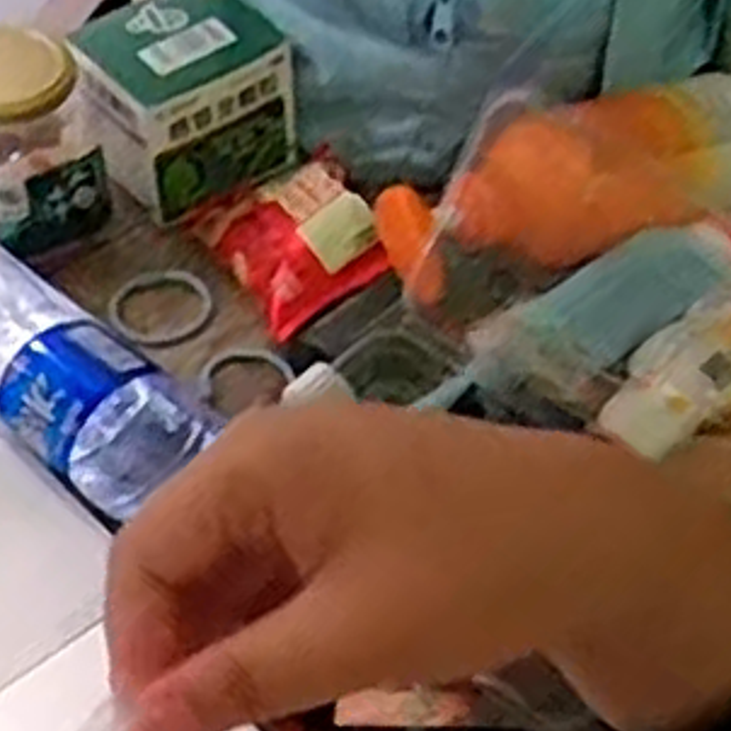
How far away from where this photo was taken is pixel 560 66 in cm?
65.9

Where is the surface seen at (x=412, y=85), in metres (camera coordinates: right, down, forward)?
(0.023, -0.136, 0.682)

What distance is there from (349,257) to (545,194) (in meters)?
0.10

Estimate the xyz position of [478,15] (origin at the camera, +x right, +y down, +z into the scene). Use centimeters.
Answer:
(5.1, -15.7, 63.2)

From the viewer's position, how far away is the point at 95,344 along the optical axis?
57.1 centimetres

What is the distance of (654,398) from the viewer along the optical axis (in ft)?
1.83

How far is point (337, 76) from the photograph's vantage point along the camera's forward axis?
69.0 centimetres

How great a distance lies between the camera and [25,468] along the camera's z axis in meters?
0.57

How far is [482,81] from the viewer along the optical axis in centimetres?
66.5

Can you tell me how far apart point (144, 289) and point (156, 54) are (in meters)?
0.11

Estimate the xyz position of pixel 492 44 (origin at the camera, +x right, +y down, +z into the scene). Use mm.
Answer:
(59, -147, 646)

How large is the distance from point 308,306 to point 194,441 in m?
0.09

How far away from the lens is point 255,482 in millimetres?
304

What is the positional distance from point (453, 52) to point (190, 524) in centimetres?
39.9

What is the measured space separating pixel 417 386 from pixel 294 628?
27.3cm

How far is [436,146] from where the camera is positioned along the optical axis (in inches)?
27.85

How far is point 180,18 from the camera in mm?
689
